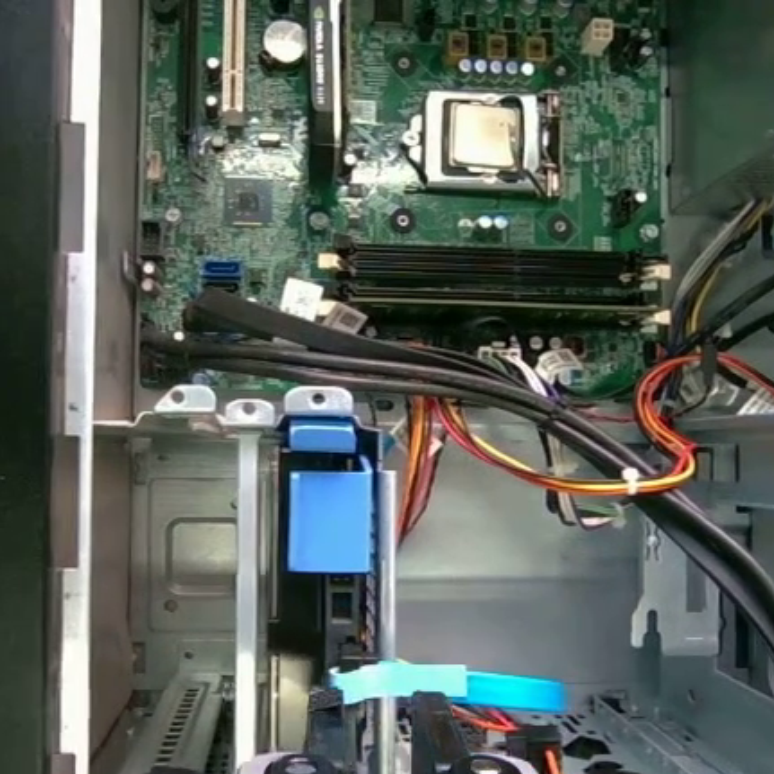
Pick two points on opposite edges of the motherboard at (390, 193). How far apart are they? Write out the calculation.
Actual span ≈ 24.5 cm
Edges: (140, 193), (661, 193)
Span in the image = 661 - 140 = 521 px
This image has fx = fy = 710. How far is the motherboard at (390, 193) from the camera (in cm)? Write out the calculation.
Distance from the camera = focal length × actual span / span in the image = 710 × 24.5 / 521 = 33.4 cm
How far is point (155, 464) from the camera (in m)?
0.333
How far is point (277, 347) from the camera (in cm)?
25.8
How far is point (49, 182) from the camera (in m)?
0.164
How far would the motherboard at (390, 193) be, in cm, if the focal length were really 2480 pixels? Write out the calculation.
Distance from the camera = focal length × actual span / span in the image = 2480 × 24.5 / 521 = 116.6 cm
